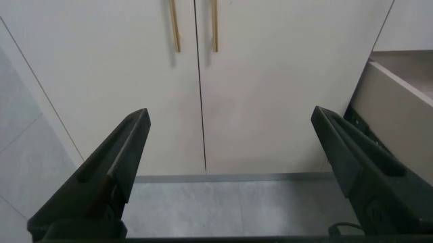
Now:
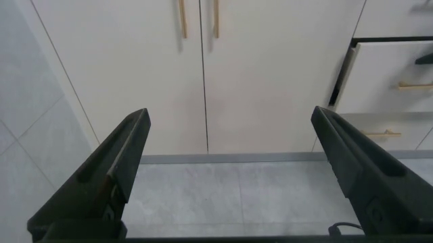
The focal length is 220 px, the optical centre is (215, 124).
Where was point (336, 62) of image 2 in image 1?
[352, 78]
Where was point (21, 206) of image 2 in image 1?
out of view
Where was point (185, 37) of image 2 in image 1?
[178, 51]
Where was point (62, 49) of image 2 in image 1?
[37, 64]
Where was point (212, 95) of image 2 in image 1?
[210, 114]
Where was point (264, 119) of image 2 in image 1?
[269, 138]
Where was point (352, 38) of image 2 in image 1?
[372, 52]
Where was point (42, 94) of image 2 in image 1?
[13, 116]
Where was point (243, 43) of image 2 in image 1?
[246, 57]
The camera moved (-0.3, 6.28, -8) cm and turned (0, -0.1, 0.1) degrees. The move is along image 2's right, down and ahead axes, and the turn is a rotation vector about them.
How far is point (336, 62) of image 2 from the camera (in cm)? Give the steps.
Same point in image 1: (352, 78)
Lens distortion: small
With the camera's turn undone = (352, 78) rotated by (0, 0.1, -0.1) degrees = (352, 78)
Disparity in x = 352 - 336 = 16 px
Pixels from centre = 352 - 215 = 137 px
Depth = (focal length * move right - pixels from centre * move ahead) / disparity = (220 * (-0.3) - 137 * (-8)) / 16 = (-66 - (-1096)) / 16 = 1030 / 16 = 64.4 cm
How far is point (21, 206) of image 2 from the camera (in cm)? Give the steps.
Same point in image 1: out of view, so can't triangulate
Depth ~ 51.2 cm
